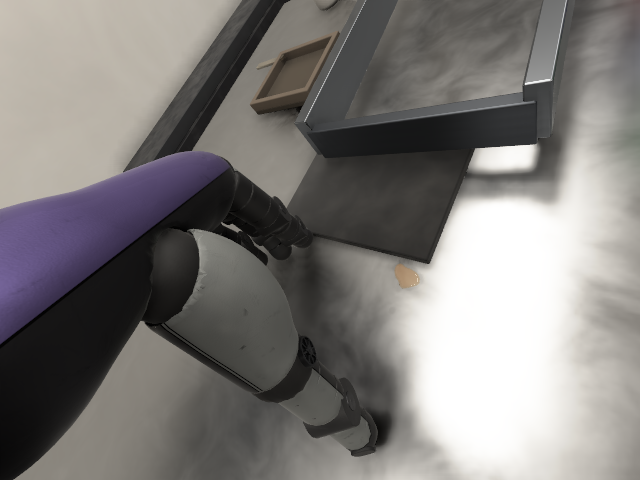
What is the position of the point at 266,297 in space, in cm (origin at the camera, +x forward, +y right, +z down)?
(13.9, -2.4, 2.6)

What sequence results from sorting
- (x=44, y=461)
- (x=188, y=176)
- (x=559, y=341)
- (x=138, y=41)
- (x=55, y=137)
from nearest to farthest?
(x=188, y=176), (x=559, y=341), (x=44, y=461), (x=55, y=137), (x=138, y=41)

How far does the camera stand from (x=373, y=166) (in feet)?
1.178

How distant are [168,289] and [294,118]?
1.522ft

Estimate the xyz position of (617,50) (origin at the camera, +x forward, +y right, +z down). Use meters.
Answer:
(0.283, 0.270, -0.172)

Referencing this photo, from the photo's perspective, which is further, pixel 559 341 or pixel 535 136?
pixel 535 136

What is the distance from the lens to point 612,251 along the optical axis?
0.215 metres

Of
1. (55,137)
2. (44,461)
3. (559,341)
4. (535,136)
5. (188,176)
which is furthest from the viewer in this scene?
(55,137)

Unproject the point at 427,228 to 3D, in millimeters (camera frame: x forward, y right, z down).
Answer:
(285, 98, -11)

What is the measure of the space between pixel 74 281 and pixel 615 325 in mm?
279

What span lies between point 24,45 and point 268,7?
59.0cm

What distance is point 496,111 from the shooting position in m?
0.242

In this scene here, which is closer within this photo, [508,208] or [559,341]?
[559,341]

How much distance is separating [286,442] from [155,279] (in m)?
0.225

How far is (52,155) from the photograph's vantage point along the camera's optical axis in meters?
0.659

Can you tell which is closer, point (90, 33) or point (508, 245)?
point (508, 245)

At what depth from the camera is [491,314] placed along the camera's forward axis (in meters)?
0.235

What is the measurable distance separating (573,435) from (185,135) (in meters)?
0.820

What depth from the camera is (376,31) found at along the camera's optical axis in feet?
1.428

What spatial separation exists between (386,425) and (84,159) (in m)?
0.812

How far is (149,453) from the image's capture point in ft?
1.116

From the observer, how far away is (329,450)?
0.248 metres

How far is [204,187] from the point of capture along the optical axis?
0.159 meters
